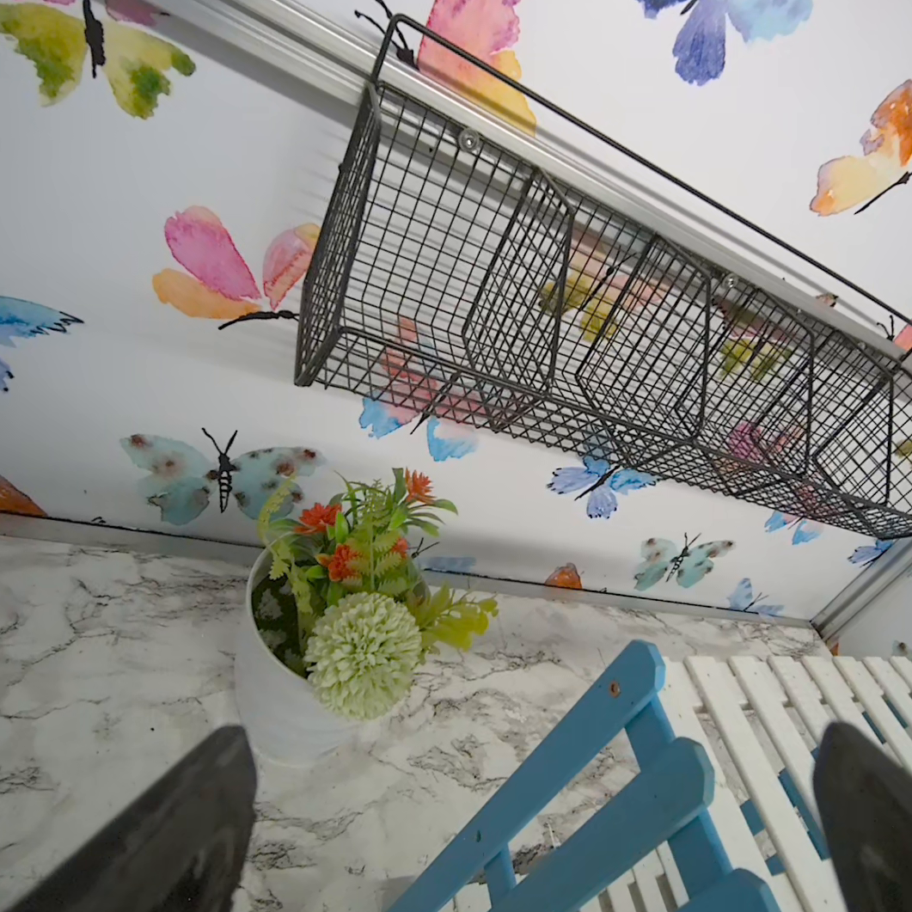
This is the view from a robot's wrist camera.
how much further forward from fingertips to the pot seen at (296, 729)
0.185 meters.

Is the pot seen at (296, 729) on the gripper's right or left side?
Left.

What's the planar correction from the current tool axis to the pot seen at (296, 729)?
Left by 0.147 meters, down by 0.247 meters.

